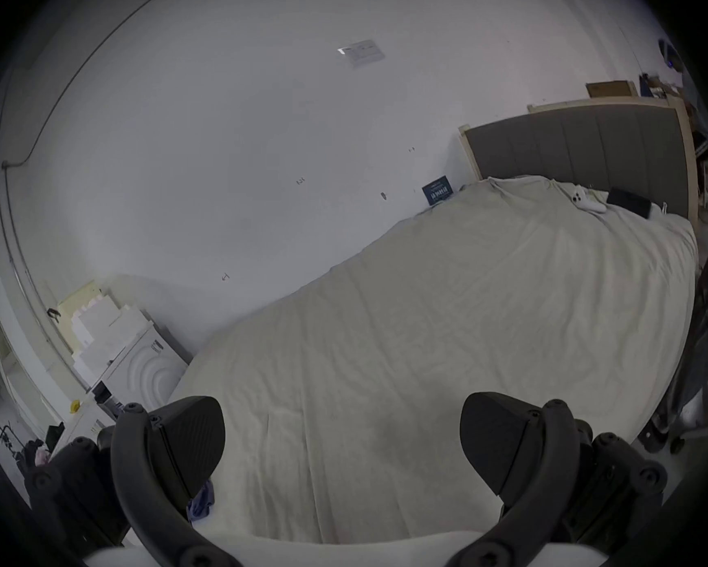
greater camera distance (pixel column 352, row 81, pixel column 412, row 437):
Pixel column 352, row 81.
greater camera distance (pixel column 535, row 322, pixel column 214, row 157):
Pixel column 214, row 157.
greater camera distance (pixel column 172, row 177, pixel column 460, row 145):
Pixel column 460, row 145.
